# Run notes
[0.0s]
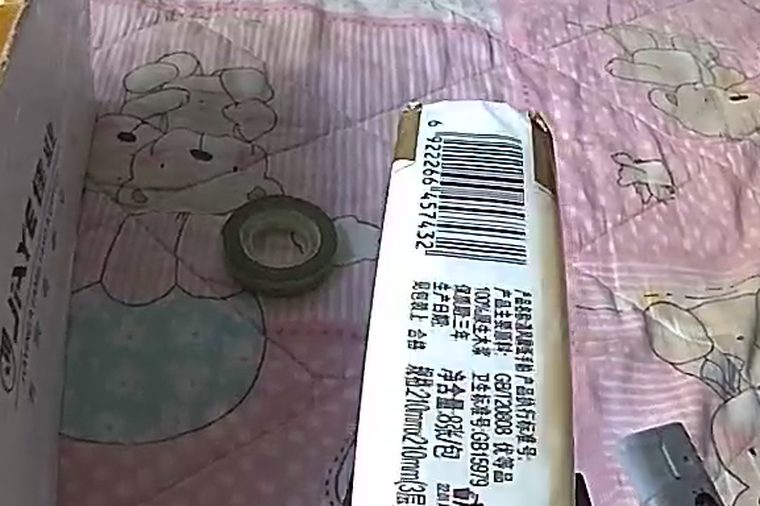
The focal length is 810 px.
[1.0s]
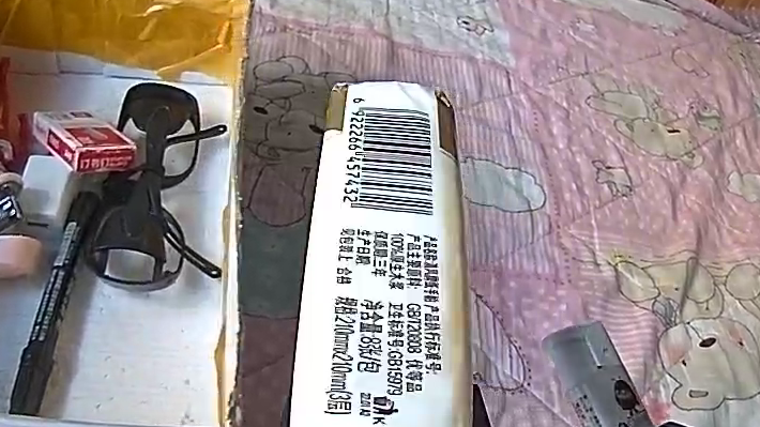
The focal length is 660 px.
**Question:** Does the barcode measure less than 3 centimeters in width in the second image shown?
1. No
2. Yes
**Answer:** 2

